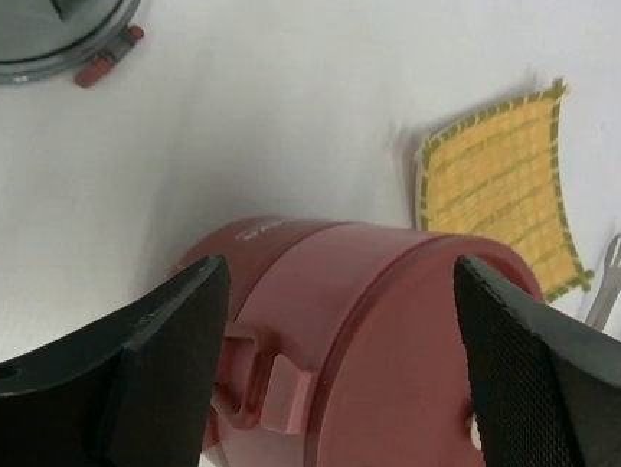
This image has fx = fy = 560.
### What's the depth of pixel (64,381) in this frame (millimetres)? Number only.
73

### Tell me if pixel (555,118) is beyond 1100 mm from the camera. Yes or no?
no

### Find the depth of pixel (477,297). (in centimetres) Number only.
12.5

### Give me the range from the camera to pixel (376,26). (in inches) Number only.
16.0

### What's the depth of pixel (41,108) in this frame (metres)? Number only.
0.278

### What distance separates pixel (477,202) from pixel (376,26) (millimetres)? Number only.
180

